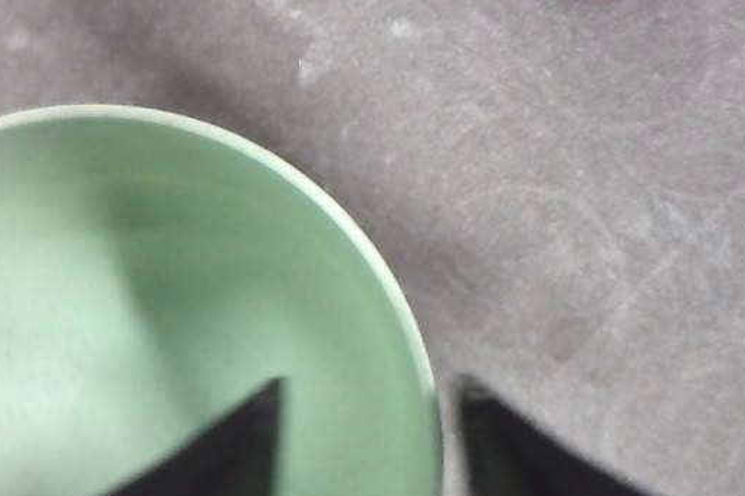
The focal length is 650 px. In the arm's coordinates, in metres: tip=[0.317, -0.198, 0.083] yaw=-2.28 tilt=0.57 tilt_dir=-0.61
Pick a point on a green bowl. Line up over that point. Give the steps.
Green bowl: at (120, 265)
Going straight down, the gripper lands at: (377, 398)
Error right in the image ≈ -0.078 m
Error up in the image ≈ 0.041 m
Image right, in the arm's axes = (cos(yaw), sin(yaw)) = (cos(-2.28), sin(-2.28)) = (-0.651, -0.759)
Image up, in the arm's axes = (-sin(yaw), cos(yaw)) = (0.759, -0.651)
Move = error right * image right + error up * image up = -0.078 * (-0.651, -0.759) + 0.041 * (0.759, -0.651) = (0.082, 0.033) m
Goal = tip + move = (0.317, -0.198) + (0.082, 0.033) = (0.399, -0.165) m
Length of the move = sqrt(0.082^2 + 0.033^2) = 0.088 m
Lined up before moving (within 0.02 m)? 0.088 >= 0.02, so no
